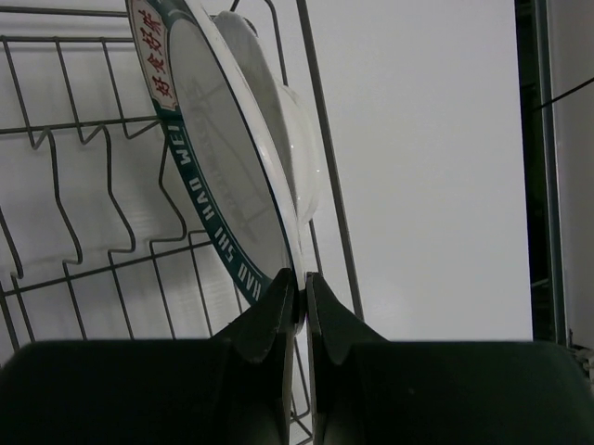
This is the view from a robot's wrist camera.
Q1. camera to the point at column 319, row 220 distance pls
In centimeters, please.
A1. Approx. 38.8 centimeters

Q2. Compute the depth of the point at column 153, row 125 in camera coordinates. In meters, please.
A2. Approx. 0.309 meters

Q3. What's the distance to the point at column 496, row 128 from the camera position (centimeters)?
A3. Approx. 52.0 centimeters

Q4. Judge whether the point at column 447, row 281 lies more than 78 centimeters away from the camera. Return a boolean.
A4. False

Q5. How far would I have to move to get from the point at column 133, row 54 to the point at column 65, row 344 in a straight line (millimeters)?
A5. Approx. 329 millimeters

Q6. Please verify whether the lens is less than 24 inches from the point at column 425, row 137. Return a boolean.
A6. True

